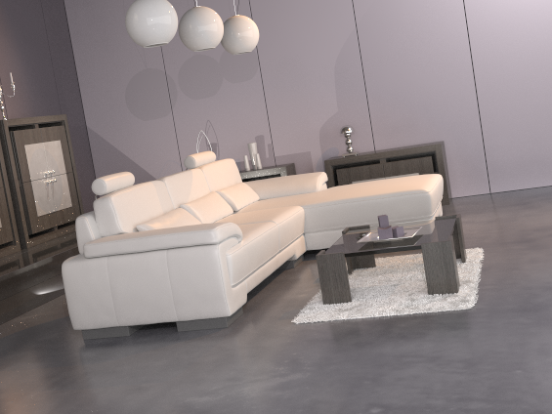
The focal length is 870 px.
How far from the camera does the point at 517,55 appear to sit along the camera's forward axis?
7.95 meters

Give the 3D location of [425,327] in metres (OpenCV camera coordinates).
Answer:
(0.67, 0.54, 3.93)

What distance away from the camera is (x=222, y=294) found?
4.45m

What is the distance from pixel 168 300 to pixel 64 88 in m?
4.87

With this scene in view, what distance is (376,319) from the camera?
13.8 ft

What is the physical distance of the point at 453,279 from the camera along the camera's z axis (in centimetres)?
443

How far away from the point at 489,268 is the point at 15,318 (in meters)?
3.04

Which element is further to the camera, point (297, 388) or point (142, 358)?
point (142, 358)

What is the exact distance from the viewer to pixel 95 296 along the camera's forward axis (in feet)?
15.2

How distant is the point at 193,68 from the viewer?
28.7 ft

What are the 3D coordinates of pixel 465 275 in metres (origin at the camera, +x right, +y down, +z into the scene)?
(1.03, 0.38, 4.80)

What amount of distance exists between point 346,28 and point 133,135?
2.47 m

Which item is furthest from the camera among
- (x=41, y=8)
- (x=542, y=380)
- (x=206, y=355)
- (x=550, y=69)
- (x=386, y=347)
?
(x=41, y=8)

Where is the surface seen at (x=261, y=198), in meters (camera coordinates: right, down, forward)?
(-0.12, -0.07, 6.87)

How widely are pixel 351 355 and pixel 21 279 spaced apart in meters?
2.99

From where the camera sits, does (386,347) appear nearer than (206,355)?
Yes

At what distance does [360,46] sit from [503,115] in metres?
1.48

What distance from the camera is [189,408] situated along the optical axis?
329cm

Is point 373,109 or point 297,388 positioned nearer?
point 297,388

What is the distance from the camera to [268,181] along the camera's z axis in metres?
7.00

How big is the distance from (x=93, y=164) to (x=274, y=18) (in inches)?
98.3

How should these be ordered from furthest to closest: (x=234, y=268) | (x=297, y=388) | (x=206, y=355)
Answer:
(x=234, y=268)
(x=206, y=355)
(x=297, y=388)

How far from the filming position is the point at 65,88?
8819 mm
